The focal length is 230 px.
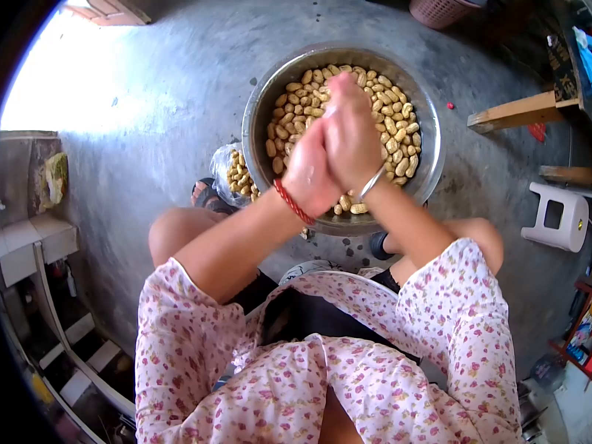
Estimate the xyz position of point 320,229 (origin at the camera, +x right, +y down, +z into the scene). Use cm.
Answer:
(3.8, 1.1, 35.7)

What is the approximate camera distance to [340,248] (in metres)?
0.774

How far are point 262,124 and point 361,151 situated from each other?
0.214 m

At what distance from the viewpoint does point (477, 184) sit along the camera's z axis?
681mm

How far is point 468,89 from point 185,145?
3.720 ft

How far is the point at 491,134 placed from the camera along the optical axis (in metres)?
0.628

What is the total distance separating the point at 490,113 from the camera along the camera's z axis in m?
0.487

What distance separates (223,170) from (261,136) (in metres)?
0.377

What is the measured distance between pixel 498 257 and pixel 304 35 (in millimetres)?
883

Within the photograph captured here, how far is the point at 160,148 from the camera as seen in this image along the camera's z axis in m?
0.758

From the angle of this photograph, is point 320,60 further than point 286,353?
Yes

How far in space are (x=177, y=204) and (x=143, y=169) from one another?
9.69 inches

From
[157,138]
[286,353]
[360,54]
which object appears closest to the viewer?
[286,353]

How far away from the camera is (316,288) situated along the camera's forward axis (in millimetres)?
361

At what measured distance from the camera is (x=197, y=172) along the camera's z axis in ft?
2.497

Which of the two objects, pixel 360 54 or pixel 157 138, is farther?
pixel 157 138

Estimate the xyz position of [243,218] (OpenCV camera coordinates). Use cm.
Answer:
(-5.6, -0.4, 24.0)

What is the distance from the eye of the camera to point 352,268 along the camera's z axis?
2.559 ft

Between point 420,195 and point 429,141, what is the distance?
10.6 centimetres

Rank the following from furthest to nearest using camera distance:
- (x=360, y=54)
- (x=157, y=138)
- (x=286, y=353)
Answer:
(x=157, y=138), (x=360, y=54), (x=286, y=353)

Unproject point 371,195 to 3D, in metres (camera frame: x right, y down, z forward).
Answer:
(0.084, -0.030, 0.244)

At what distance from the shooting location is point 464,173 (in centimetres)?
67.8
